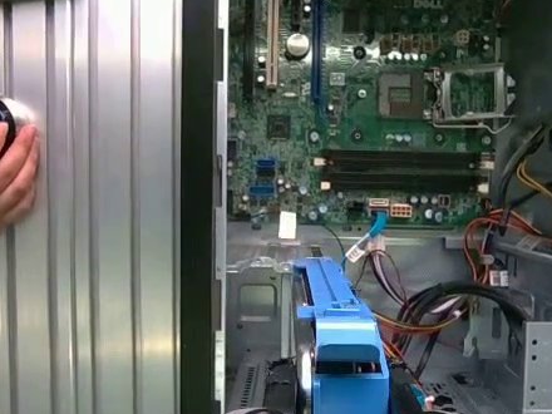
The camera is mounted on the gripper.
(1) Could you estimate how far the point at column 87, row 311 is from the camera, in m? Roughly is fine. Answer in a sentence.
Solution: The z-distance from the camera to the point at column 87, row 311 is 0.48 m.
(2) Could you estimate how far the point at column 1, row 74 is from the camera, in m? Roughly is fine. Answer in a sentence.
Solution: The z-distance from the camera to the point at column 1, row 74 is 0.48 m.
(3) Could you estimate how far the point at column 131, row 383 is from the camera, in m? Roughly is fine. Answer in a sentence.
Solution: The z-distance from the camera to the point at column 131, row 383 is 0.48 m.
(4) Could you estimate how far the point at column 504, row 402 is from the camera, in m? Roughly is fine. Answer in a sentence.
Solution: The z-distance from the camera to the point at column 504, row 402 is 0.41 m.
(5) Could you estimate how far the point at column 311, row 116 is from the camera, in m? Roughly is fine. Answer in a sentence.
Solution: The z-distance from the camera to the point at column 311, row 116 is 0.45 m.
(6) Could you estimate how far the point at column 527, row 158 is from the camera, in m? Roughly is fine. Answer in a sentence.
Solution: The z-distance from the camera to the point at column 527, row 158 is 0.43 m.
